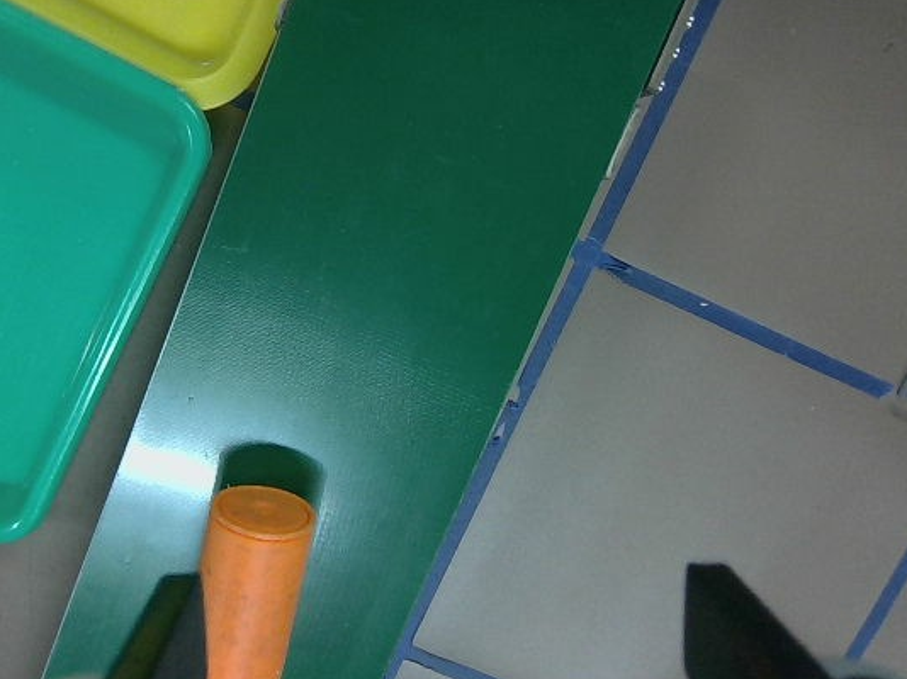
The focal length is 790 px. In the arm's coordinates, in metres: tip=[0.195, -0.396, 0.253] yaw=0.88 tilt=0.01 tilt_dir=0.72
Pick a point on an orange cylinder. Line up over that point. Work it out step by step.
Orange cylinder: pixel (262, 527)
Spot straight below the gripper: (404, 384)
Error right in the picture: about -0.062 m
Error up in the picture: about -0.055 m
Picture right, in the arm's axes = (cos(yaw), sin(yaw)) = (cos(0.88), sin(0.88)) = (0.637, 0.771)
Picture up, in the arm's axes = (-sin(yaw), cos(yaw)) = (-0.771, 0.637)
Move = error right * picture right + error up * picture up = -0.062 * (0.637, 0.771) + (-0.055) * (-0.771, 0.637) = (0.003, -0.083) m
New position = tip + move = (0.195, -0.396) + (0.003, -0.083) = (0.198, -0.479) m
Length of the move = sqrt(0.003^2 + (-0.083)^2) = 0.083 m
Lined up to begin with (within 0.02 m)? 0.083 >= 0.02, so no
